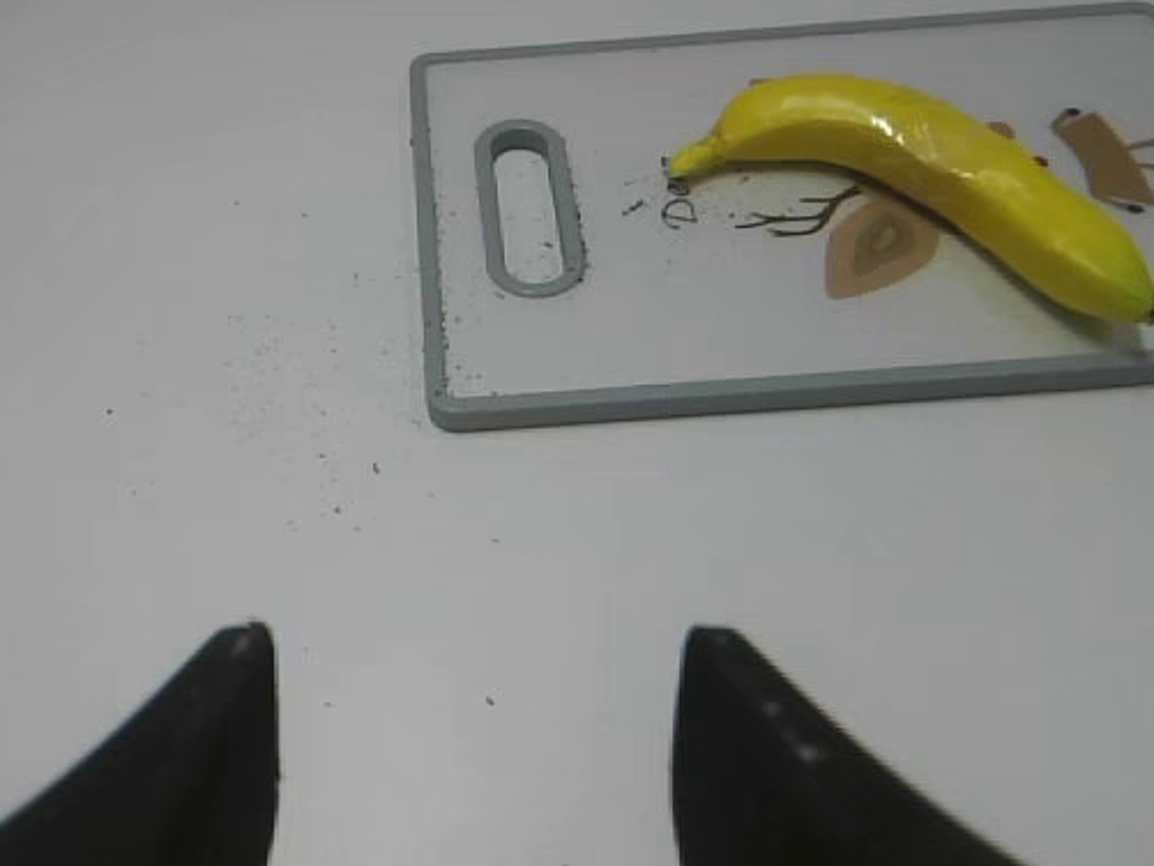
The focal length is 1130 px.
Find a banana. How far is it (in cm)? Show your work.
Position in the image: (934, 171)
Opposite edges: (724, 113), (1140, 249)
Size in the image = √((1140 − 724)² + (249 − 113)²) = 438 px
True size ≈ 16.2 cm
Distance from the camera = focal length × true size / size in the image = 1130 × 16.2 / 438 = 41.8 cm
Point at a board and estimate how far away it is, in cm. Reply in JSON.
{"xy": [634, 388], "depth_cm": 41.8}
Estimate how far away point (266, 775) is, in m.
0.112
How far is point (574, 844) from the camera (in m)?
0.320
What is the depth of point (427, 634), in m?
0.365
